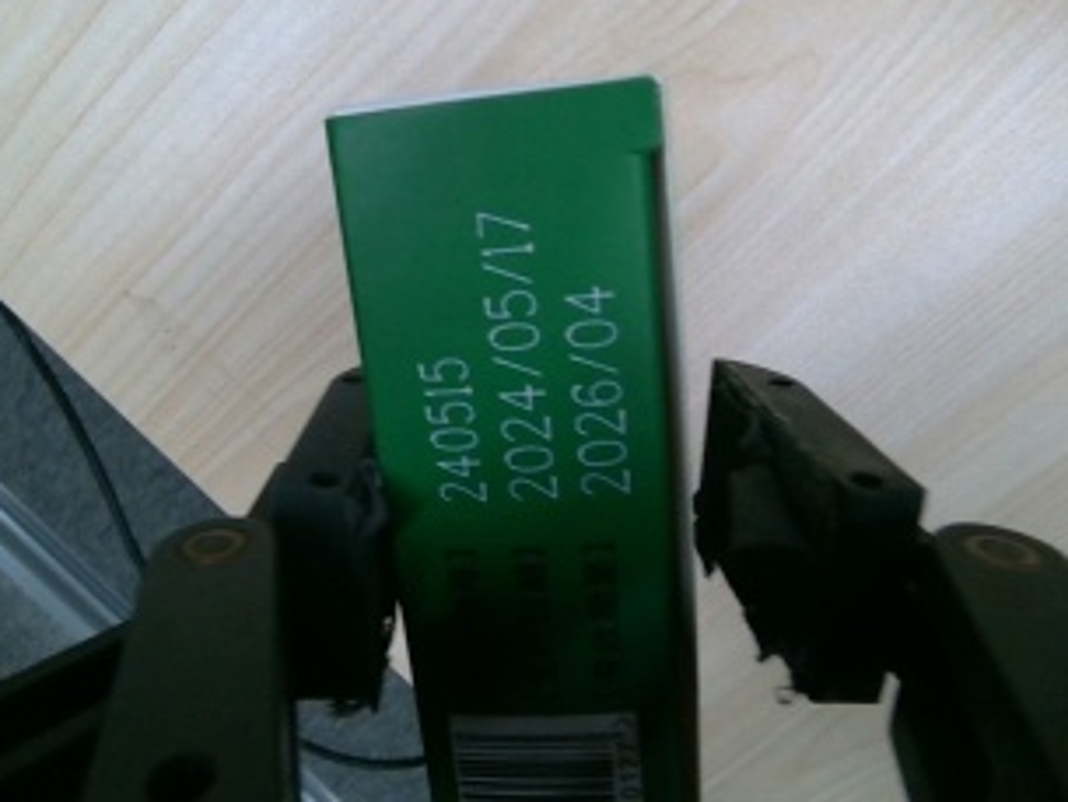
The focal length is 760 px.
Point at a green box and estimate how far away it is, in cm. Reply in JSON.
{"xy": [502, 187], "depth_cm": 7.1}
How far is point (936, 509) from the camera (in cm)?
21.4
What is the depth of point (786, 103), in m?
0.189
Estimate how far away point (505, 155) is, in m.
0.070
